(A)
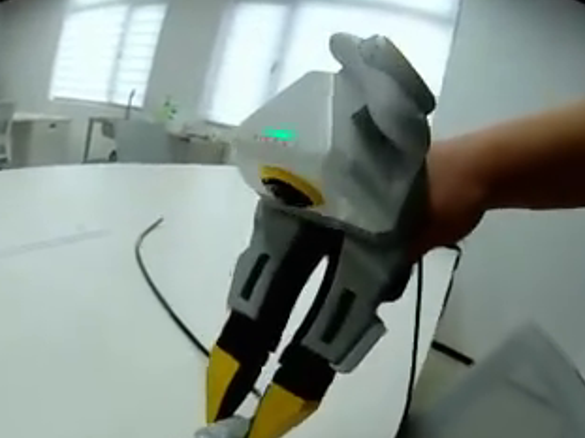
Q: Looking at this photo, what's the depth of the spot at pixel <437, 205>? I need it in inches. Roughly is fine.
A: around 8 inches
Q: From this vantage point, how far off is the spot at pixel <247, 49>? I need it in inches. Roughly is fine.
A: around 121 inches
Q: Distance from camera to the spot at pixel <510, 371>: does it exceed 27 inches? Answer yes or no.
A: no
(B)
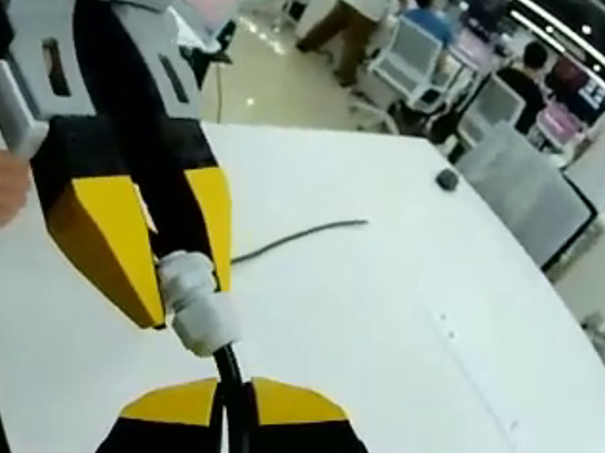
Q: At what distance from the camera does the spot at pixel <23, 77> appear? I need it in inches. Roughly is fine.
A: around 4 inches
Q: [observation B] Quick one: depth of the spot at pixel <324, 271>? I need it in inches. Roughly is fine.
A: around 22 inches
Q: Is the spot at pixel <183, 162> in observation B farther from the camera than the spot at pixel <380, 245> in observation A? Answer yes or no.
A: no
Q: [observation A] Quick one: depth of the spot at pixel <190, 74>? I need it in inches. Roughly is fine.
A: around 132 inches
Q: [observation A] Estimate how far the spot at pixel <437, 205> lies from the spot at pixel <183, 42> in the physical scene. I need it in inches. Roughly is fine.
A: around 146 inches
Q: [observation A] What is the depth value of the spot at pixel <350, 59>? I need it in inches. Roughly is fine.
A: around 6 inches
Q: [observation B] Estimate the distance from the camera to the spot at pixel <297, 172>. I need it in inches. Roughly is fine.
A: around 28 inches
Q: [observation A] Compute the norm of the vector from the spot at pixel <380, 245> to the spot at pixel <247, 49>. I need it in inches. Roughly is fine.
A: around 127 inches
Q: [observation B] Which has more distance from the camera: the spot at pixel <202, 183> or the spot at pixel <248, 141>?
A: the spot at pixel <248, 141>
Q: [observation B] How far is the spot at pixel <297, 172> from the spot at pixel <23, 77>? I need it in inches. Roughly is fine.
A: around 25 inches
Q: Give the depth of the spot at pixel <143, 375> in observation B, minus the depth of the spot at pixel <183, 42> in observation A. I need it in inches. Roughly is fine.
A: -119 inches
